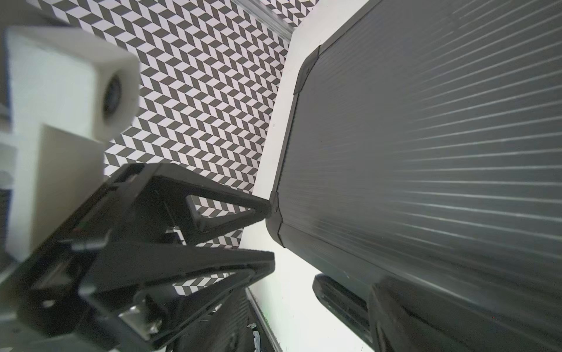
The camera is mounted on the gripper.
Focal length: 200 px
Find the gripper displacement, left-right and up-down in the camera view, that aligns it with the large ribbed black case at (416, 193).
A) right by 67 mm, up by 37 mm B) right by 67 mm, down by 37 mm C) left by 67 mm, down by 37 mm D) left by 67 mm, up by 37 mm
A
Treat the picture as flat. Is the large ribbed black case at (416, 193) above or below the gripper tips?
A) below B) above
B
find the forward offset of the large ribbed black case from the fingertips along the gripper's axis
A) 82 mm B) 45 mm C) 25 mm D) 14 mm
C
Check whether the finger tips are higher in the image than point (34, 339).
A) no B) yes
B
